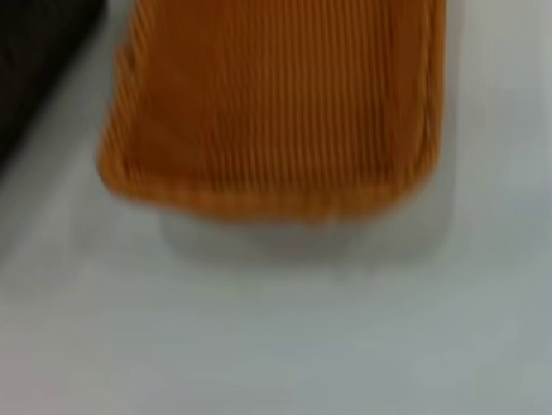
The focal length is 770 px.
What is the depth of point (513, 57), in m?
0.52
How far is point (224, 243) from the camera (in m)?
0.50
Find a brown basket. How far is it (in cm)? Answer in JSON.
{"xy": [279, 84], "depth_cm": 53.3}
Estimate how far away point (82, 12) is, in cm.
53.7
